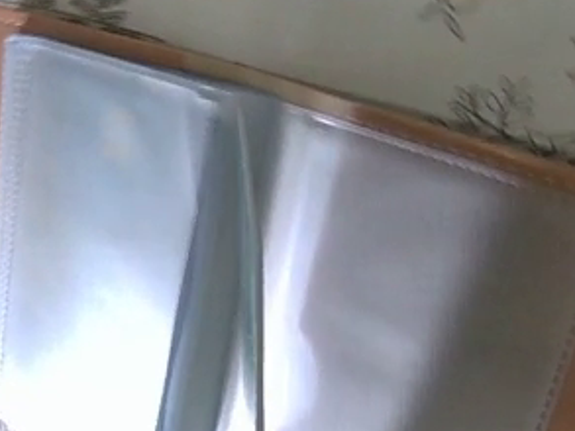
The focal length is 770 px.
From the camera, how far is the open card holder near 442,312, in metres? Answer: 0.130
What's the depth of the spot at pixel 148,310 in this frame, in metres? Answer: 0.156
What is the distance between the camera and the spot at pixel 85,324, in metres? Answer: 0.167
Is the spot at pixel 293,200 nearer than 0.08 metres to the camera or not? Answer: no
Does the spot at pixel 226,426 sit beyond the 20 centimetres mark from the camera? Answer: no
